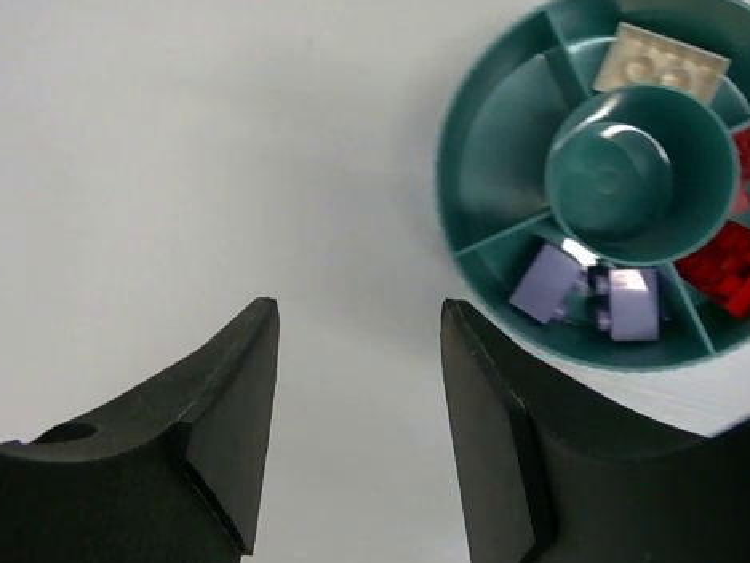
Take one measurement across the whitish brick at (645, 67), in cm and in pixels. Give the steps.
Physical size: about 4.9 cm
Opposite edges: (606, 55), (716, 91)
Size in the image = sqrt((716 - 606)^2 + (91 - 55)^2) = 116 px
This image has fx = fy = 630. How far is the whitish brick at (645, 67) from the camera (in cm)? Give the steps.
Distance = focal length * physical size / size in the image = 630 * 4.9 / 116 = 26.6 cm
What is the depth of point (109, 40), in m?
0.396
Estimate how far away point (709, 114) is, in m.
0.208
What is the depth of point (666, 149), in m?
0.292
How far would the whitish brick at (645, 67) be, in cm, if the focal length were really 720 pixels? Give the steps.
Distance = focal length * physical size / size in the image = 720 * 4.9 / 116 = 30.4 cm
